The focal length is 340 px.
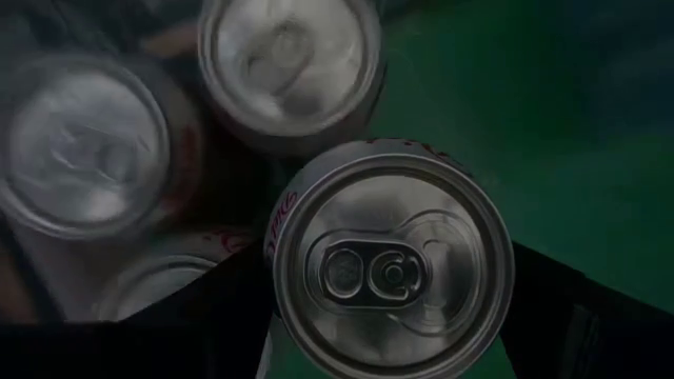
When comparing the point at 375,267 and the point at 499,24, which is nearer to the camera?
the point at 375,267

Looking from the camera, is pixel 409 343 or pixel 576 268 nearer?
pixel 409 343

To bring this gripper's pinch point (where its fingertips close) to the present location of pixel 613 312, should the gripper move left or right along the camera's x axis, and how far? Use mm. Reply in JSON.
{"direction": "right", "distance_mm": 38}

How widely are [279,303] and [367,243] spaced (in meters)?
0.03

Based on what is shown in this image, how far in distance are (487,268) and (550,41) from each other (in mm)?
230

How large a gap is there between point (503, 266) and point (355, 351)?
41 mm

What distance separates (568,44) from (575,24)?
15 millimetres

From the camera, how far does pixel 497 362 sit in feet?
0.78

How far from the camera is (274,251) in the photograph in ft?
0.27

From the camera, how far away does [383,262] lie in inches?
3.19

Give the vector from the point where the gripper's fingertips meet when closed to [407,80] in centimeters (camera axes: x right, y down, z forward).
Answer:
(3.6, -9.6, 12.3)

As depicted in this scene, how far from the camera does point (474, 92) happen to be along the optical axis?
0.23 meters

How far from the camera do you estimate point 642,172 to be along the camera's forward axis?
244mm

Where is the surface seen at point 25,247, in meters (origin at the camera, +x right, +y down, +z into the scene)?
(-0.184, 0.032, 0.198)

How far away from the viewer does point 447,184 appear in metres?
0.08

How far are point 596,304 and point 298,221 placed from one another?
6.2 cm

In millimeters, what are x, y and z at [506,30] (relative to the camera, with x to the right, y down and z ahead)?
(116, -114, 236)

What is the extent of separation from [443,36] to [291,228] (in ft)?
0.69

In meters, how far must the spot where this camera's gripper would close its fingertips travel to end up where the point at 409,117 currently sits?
0.15

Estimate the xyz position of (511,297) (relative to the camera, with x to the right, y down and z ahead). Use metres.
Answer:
(0.041, 0.025, 0.080)

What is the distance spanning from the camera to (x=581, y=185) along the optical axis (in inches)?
9.50

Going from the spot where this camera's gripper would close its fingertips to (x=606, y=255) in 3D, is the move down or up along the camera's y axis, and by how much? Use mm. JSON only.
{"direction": "down", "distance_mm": 26}

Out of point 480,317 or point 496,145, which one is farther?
point 496,145

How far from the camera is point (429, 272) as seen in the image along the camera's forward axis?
81 mm

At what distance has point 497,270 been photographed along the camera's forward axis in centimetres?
8.3
